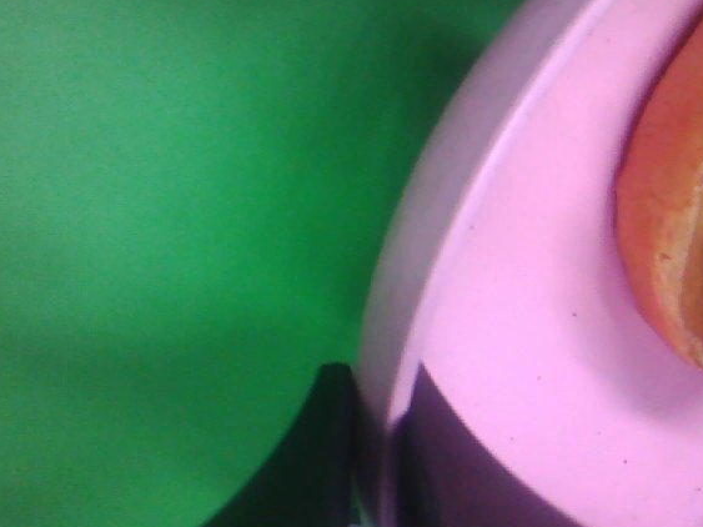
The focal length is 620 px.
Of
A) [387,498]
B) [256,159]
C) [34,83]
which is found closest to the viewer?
[387,498]

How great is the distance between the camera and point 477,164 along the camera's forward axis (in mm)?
83

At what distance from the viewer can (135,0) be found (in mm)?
173

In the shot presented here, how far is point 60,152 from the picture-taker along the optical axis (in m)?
0.173

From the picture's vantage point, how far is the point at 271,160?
21.0 cm

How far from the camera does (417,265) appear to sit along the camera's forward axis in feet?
0.292

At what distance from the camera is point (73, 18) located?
0.544 feet

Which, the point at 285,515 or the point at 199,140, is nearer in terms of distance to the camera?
the point at 285,515

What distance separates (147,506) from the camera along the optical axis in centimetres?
22.1

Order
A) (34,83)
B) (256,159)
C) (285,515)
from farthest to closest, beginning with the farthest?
(256,159) > (34,83) > (285,515)

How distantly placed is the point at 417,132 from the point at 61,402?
6.09 inches

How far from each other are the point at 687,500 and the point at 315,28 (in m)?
0.180

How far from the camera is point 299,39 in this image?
203 millimetres

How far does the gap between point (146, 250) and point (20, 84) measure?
0.057m

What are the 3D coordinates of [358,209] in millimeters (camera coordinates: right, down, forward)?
(3, -21, 236)

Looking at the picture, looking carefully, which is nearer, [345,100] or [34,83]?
[34,83]

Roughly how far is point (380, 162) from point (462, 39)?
0.194 ft

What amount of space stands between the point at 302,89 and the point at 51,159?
8.1cm

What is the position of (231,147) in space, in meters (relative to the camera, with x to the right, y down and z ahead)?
(-0.039, -0.037, 0.201)

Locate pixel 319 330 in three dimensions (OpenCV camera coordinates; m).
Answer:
(-0.013, 0.026, 0.242)

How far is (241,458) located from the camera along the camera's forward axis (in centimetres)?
23.9

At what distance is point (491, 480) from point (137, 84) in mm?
150

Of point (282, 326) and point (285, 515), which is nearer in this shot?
point (285, 515)
